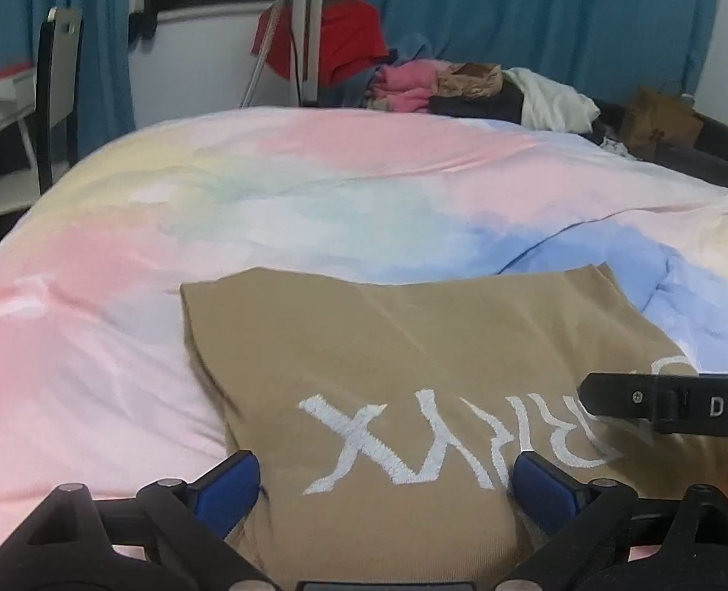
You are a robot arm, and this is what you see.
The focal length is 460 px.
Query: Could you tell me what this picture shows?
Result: A gripper with blue pads is at a tan garment with white lettering on a bed with a pastel multicolored cover, with a pile of clothes and blue curtains in the background.
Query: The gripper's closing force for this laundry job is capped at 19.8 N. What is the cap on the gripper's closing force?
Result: The closing force is capped at 19.8 N.
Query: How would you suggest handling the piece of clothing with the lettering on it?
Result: Grip it gently by the fabric and lift it slowly so it doesn't bunch up or stretch.
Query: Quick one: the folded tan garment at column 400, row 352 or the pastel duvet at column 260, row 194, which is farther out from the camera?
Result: pastel duvet
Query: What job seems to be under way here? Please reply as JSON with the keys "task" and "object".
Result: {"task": "handling or folding laundry", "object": "tan garment with white lettering"}
